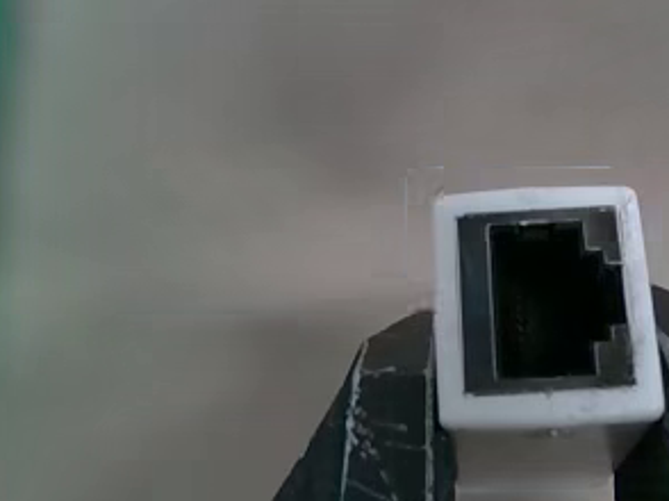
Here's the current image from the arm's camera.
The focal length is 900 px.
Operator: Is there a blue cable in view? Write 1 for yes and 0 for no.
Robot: 0
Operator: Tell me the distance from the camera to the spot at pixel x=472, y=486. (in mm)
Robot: Approximately 85 mm
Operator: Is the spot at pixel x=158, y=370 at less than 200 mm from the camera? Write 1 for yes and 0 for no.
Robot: 1
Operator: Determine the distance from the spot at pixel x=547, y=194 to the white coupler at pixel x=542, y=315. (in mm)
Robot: Approximately 11 mm
